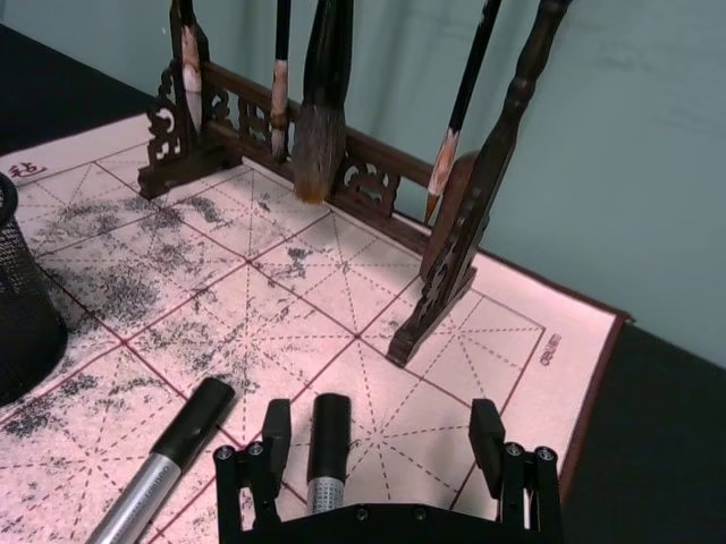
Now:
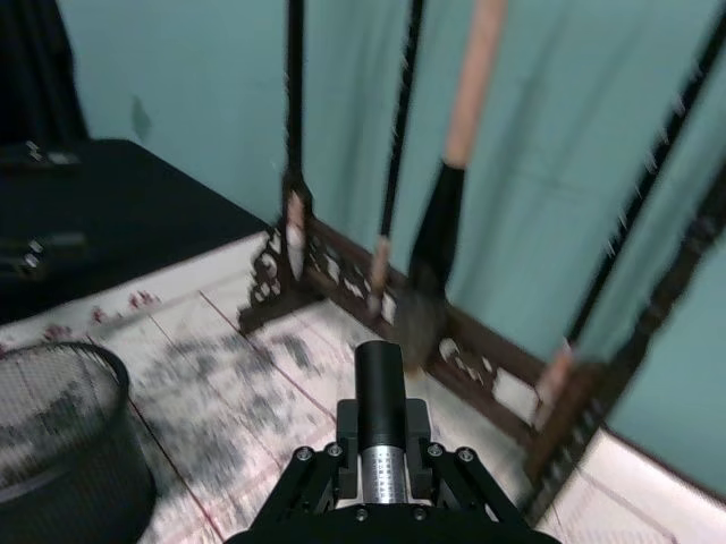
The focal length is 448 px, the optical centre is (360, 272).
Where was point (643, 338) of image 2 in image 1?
[515, 110]
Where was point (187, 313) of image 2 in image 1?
[81, 180]
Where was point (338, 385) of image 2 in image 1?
[249, 234]
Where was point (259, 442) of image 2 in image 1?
[170, 280]
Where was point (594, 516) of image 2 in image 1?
[481, 317]
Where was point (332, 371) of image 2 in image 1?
[242, 223]
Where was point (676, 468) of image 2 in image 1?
[548, 280]
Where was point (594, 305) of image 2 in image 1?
[470, 84]
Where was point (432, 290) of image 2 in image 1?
[328, 100]
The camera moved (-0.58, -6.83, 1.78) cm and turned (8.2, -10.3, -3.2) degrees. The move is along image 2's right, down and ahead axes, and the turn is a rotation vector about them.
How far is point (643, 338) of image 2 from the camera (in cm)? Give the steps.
In image 1: (515, 110)
Lens distortion: small
Corrected for the turn = (515, 110) rotated by (-8.2, 10.3, 3.2) degrees = (611, 181)
Shift in y = 181 - 338 = -157 px
Pixels from centre = 181 - 272 = -91 px
Depth = (focal length * move down - pixels from centre * move ahead) / shift = (448 * (-6.83) - (-91) * 1.78) / (-157) = (-3059.84 - (-161.98)) / (-157) = -2897.86 / (-157) = 18.5 cm
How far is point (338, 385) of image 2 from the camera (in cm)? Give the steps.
In image 1: (249, 234)
Lens distortion: small
Corrected for the turn = (249, 234) rotated by (-8.2, 10.3, 3.2) degrees = (332, 295)
Shift in y = 295 - 385 = -90 px
Pixels from centre = 295 - 272 = 23 px
Depth = (focal length * move down - pixels from centre * move ahead) / shift = (448 * (-6.83) - 23 * 1.78) / (-90) = (-3059.84 - 40.94) / (-90) = -3100.78 / (-90) = 34.5 cm
